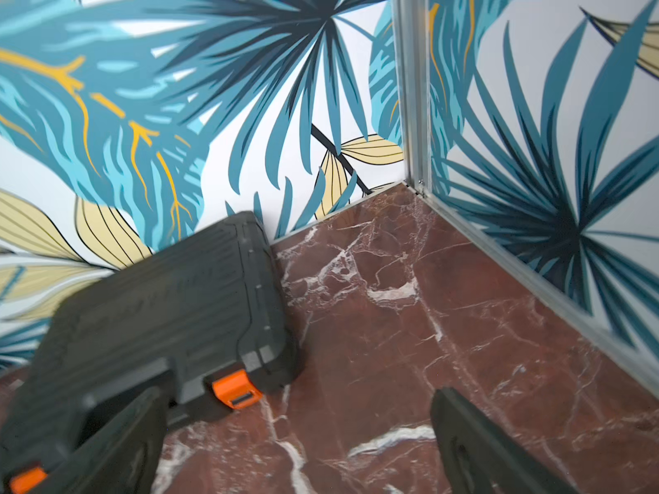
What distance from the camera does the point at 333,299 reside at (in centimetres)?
39.3

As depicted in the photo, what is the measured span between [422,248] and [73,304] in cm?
55.0

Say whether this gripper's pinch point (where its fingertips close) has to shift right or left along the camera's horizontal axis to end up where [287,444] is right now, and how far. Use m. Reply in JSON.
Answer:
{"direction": "left", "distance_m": 0.034}

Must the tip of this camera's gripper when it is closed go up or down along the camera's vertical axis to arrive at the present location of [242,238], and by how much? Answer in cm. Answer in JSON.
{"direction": "up", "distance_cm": 6.2}

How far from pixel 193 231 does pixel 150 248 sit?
8.1 cm

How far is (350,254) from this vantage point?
444mm

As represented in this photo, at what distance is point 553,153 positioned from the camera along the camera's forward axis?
1.020 ft

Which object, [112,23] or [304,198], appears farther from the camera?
[304,198]

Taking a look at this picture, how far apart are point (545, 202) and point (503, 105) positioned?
0.371 feet

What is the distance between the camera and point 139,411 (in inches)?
3.00

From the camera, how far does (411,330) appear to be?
1.114ft

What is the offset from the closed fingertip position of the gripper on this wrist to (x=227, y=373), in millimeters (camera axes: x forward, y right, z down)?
(180, -95, 72)

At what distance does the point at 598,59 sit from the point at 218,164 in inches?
16.97

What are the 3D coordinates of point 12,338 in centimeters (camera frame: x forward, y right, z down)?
(45.1, -58.8, 15.9)

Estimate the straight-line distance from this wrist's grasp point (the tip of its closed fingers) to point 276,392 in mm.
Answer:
259

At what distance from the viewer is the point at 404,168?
55.7 cm

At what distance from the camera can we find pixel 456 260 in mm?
390

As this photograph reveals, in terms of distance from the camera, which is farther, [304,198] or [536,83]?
[304,198]

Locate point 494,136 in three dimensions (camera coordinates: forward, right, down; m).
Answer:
(0.370, 0.202, -0.128)

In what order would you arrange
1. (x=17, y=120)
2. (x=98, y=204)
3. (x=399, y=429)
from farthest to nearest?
(x=98, y=204)
(x=17, y=120)
(x=399, y=429)

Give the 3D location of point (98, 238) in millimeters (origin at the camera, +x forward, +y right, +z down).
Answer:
(418, -383, -12)

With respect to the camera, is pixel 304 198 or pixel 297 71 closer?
pixel 297 71

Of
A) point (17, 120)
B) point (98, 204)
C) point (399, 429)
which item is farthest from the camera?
point (98, 204)

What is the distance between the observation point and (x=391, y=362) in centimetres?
32.0

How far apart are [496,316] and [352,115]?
338 mm

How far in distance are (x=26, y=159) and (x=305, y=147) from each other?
1.299ft

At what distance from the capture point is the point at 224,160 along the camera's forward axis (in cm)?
42.7
